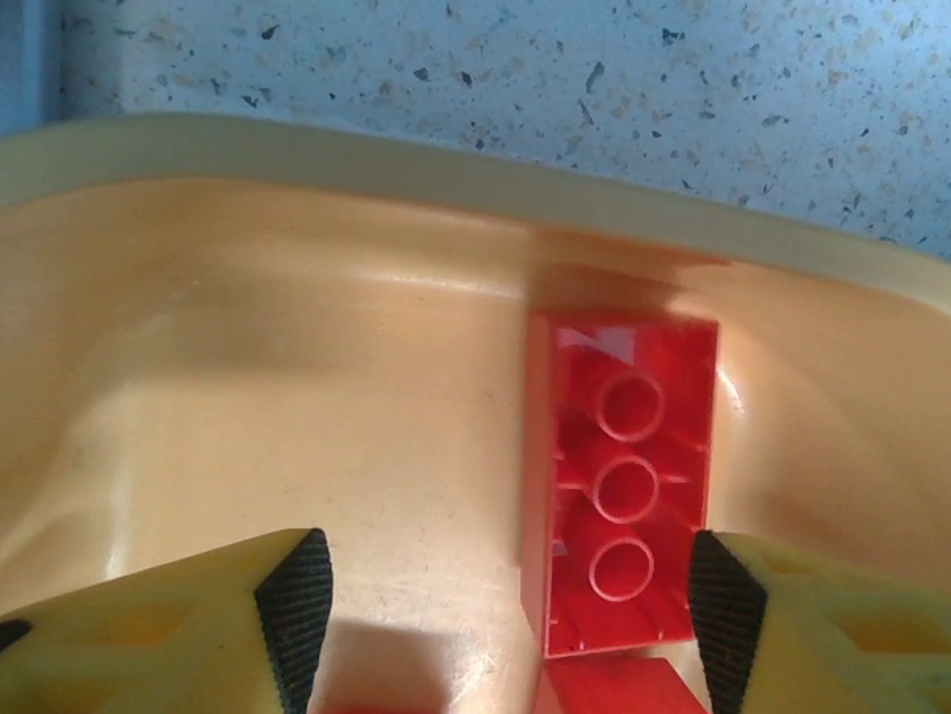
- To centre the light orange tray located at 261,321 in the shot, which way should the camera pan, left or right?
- left
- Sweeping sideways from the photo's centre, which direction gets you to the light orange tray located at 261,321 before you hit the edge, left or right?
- left
